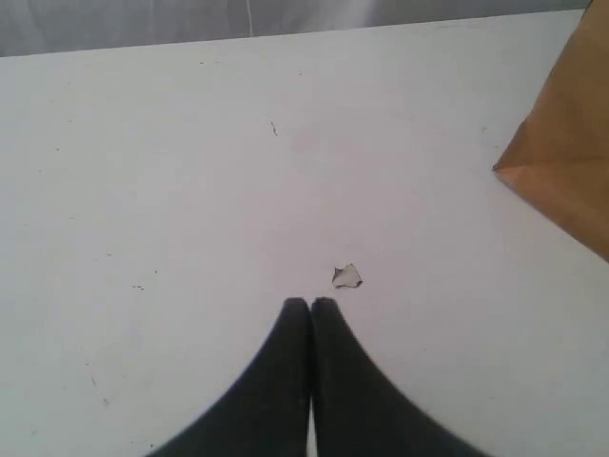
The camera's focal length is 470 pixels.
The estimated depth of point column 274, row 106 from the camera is 0.522m.
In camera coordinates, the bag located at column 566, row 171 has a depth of 0.344m.
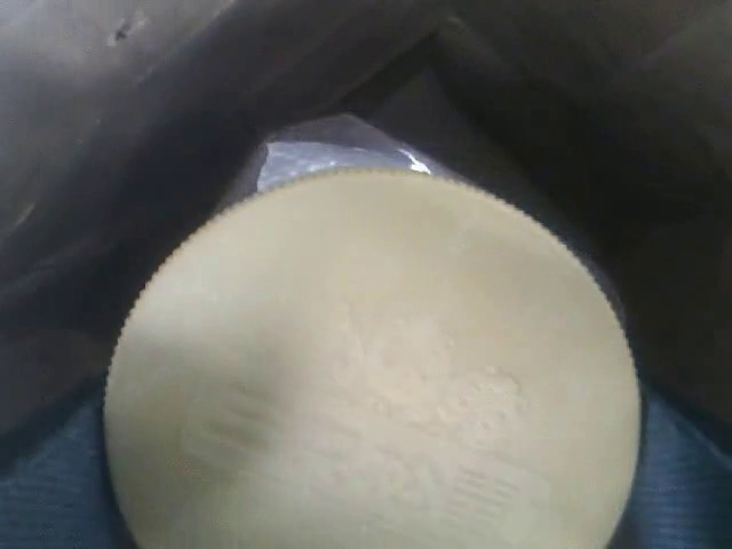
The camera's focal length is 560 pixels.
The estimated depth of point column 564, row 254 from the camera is 0.073m.
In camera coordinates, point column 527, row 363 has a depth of 0.074m.
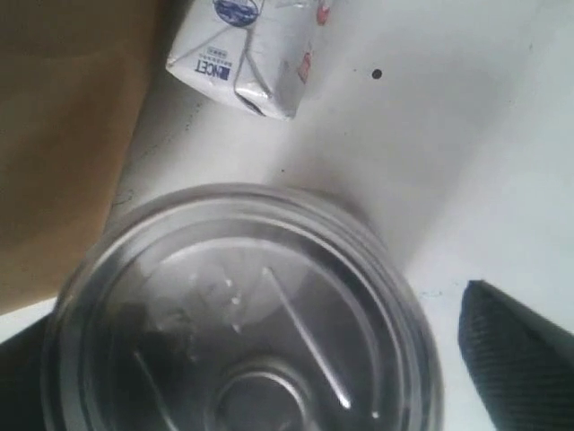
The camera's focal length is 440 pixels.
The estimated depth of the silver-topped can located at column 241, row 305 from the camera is 0.085m.
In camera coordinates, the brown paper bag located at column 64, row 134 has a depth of 0.141m.
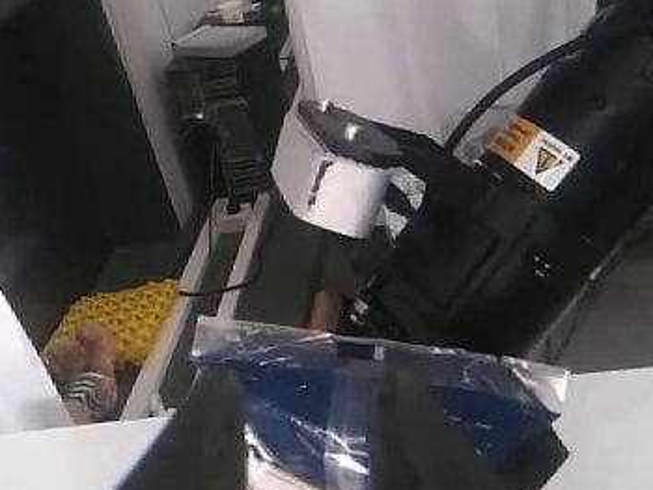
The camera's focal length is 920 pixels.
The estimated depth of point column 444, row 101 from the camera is 2.335m.
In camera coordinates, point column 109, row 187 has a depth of 2.866m.
